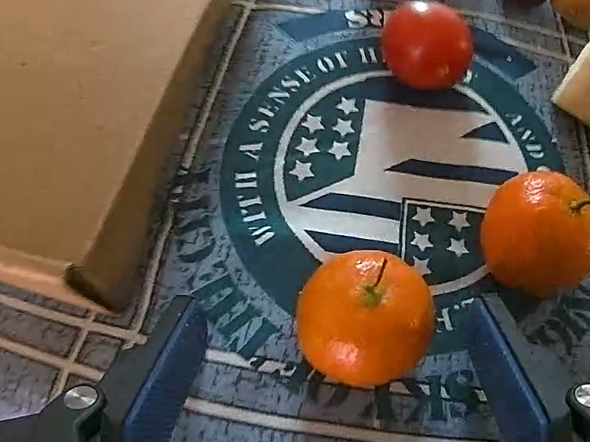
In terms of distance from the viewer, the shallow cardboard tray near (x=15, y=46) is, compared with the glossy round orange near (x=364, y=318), farther.
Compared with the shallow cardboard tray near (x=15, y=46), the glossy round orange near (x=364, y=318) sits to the right in the photo.
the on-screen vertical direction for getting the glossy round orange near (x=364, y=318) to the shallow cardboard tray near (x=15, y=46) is up
